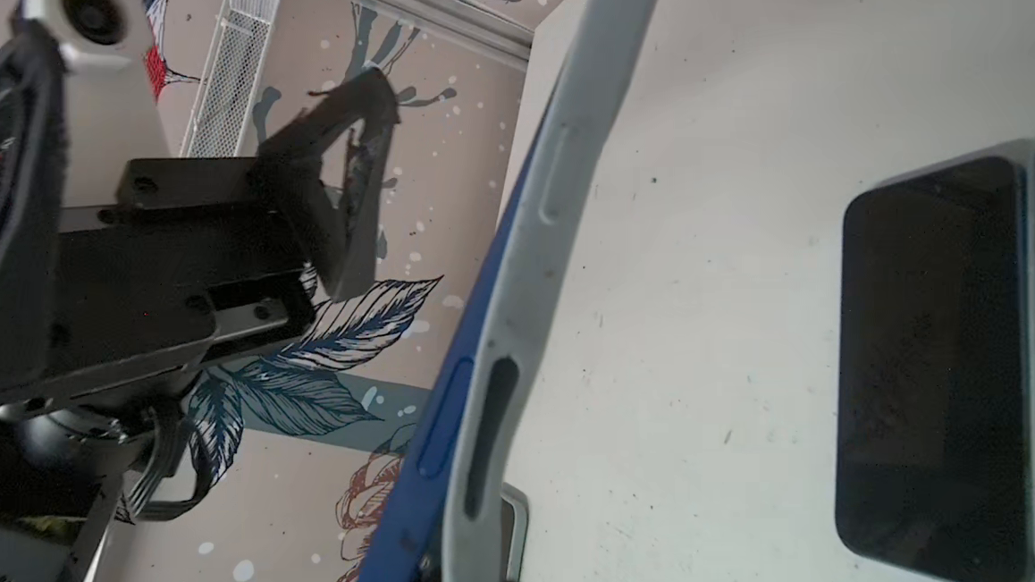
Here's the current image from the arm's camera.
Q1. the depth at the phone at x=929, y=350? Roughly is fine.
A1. Maybe 0.23 m.

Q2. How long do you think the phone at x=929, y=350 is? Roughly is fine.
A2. Maybe 0.15 m.

